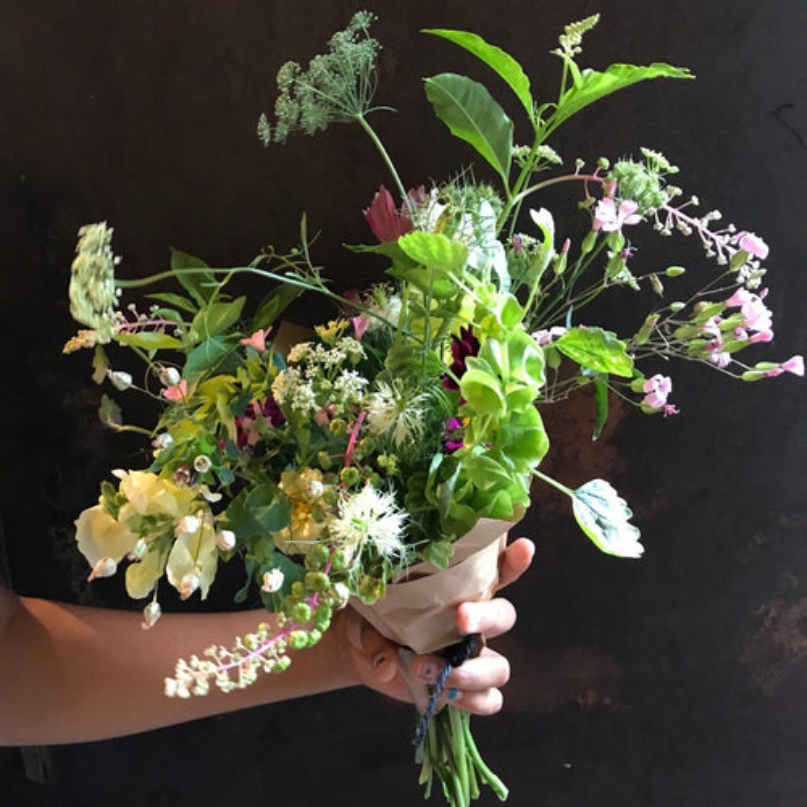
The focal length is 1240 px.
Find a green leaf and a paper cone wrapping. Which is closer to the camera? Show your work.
Green leaf: at (607, 84), depth ~ 87.0 cm
Paper cone wrapping: at (439, 591), depth ~ 100.9 cm
Compare the depths: 87.0 < 100.9
Closer to the camera: green leaf
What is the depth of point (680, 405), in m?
1.48
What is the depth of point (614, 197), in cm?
90.7
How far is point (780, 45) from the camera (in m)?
1.38
